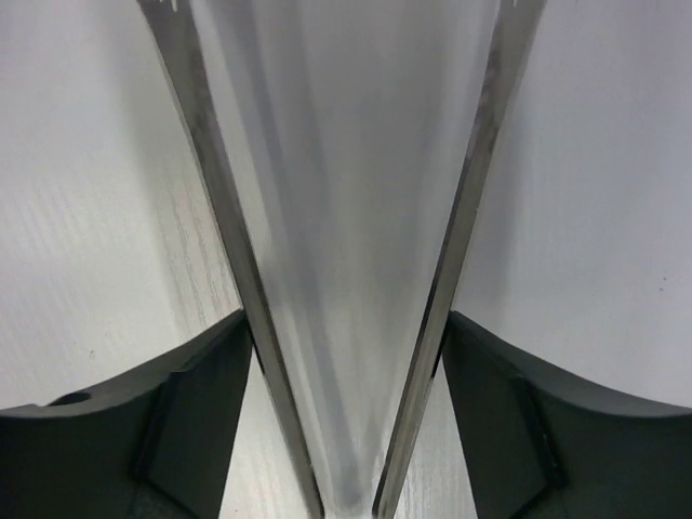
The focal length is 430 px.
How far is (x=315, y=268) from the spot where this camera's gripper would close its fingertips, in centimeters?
2.1

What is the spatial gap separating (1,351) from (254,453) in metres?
0.11

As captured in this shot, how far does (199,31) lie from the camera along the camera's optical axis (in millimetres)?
123

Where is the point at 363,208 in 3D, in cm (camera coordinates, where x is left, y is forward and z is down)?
(-0.5, 14.3, -1.9)

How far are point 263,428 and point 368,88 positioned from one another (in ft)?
0.46

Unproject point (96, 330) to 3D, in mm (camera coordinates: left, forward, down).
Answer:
(96, 160, 25)

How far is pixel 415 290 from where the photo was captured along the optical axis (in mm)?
155

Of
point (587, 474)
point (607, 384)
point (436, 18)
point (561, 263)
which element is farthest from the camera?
point (607, 384)

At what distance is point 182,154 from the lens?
13.6 centimetres

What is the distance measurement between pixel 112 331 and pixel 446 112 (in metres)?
0.14

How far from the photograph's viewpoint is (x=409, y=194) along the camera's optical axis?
0.464 feet

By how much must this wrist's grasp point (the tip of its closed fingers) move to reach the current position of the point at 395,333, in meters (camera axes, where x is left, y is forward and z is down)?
(-0.019, 0.012, 0.007)

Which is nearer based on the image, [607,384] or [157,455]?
[157,455]

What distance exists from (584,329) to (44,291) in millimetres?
203

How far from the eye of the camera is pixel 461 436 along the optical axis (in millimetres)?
126

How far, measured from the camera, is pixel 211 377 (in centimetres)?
10.6

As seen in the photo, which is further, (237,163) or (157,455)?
(237,163)

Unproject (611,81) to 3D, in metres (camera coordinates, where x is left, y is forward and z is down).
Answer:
(-0.080, 0.129, -0.056)

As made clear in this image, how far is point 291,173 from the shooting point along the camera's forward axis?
0.455 ft

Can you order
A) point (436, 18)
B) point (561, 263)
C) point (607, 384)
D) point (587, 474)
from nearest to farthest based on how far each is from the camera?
point (587, 474) → point (436, 18) → point (561, 263) → point (607, 384)

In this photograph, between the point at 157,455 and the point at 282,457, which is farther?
the point at 282,457

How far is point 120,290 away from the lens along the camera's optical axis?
6.04 inches

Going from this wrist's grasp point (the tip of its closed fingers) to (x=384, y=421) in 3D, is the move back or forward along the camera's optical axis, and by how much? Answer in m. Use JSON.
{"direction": "forward", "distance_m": 0.028}

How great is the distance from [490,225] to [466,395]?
0.06m

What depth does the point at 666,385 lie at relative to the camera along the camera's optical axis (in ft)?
0.56

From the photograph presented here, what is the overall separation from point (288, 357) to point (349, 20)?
0.12 metres

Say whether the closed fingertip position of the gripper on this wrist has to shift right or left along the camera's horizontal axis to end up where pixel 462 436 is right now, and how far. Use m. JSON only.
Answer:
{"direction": "right", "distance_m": 0.035}
